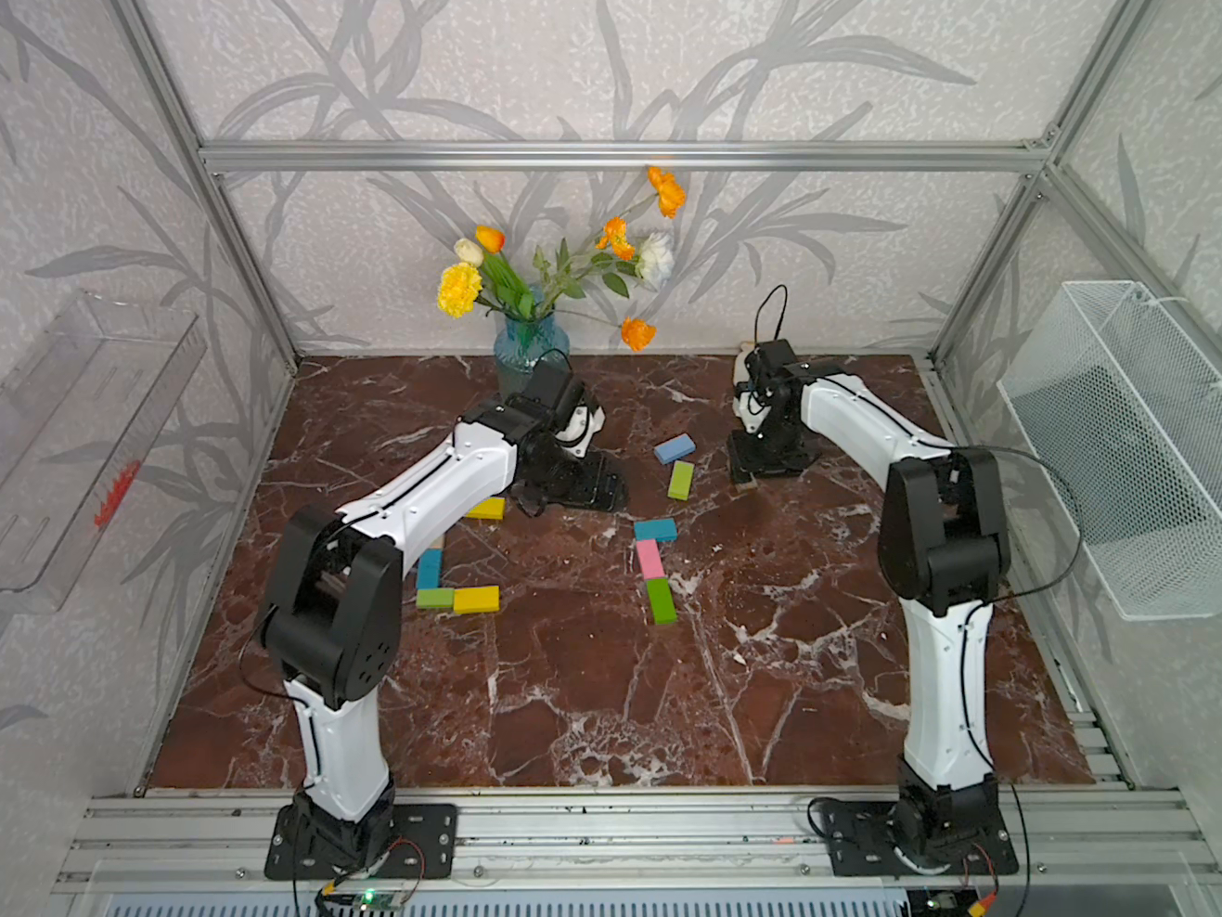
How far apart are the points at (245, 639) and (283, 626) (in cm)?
47.8
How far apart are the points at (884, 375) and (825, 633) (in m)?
0.51
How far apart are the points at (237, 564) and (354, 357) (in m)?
0.42
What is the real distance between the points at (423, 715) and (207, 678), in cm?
28.7
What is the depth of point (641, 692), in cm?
86.2
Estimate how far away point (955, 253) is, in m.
1.12
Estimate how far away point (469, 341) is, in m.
1.26
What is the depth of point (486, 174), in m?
1.01
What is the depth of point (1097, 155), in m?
0.91
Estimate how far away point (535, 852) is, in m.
0.75
